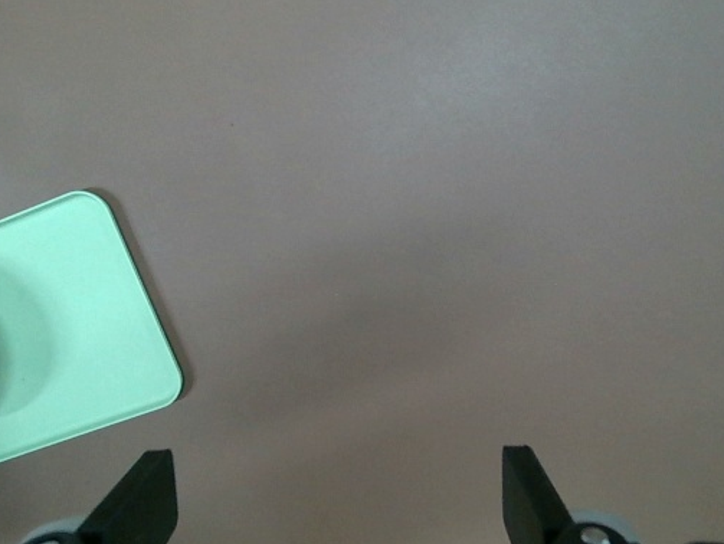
Give me the depth of the spot at (321, 501). I need it in cm. A rough figure will do. 68
Next, the distance between the spot at (146, 347) and the spot at (187, 387). I need it in cm. A rough figure will do. 7
I want to know how far the spot at (25, 255) is from the camera. I need it in cm. A rough figure will do. 64
What distance separates the spot at (187, 387) from the camera in cm? A rough figure will do. 66
